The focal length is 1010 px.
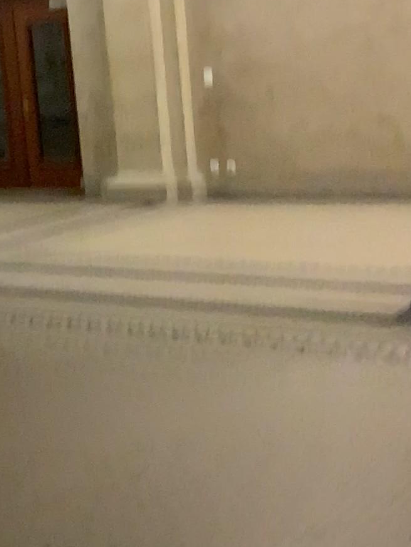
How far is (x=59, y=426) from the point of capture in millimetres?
3412

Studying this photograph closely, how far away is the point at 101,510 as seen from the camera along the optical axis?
2.74 m

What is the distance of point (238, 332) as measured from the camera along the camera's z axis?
452 centimetres

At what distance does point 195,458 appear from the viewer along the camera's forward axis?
3.06 metres

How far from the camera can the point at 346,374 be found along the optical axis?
3823mm
